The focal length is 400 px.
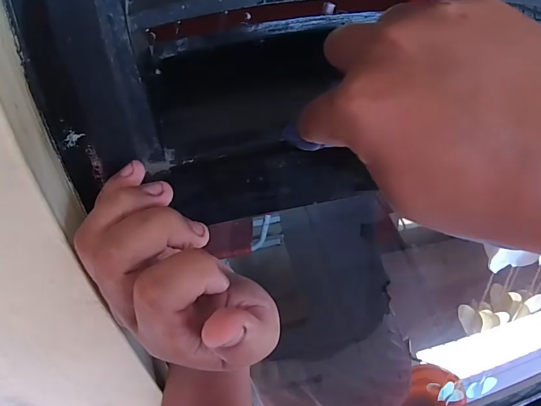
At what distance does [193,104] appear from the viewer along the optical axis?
223 millimetres

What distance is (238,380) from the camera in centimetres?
24.4

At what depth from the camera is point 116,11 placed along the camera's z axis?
16.6 cm

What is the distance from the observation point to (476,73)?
0.112 metres

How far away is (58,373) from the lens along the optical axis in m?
0.237

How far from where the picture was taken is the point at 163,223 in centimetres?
15.6

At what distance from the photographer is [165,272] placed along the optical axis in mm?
144

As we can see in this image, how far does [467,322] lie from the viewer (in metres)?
0.550
